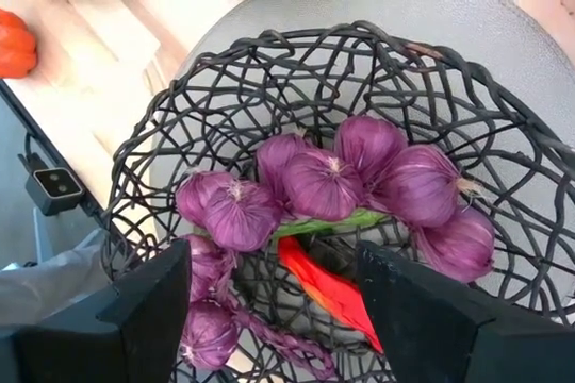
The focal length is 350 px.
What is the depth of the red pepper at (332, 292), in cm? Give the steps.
Physical size ≈ 2.7 cm
Opposite edges: (322, 306), (342, 280)
Size in pixels = √((342 - 322)² + (306 - 280)²) = 33 px
Distance from the camera = focal length × physical size / size in pixels = 350 × 2.7 / 33 = 28.6 cm
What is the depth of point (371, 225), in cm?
28.7
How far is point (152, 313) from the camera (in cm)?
7.2
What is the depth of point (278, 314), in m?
0.34
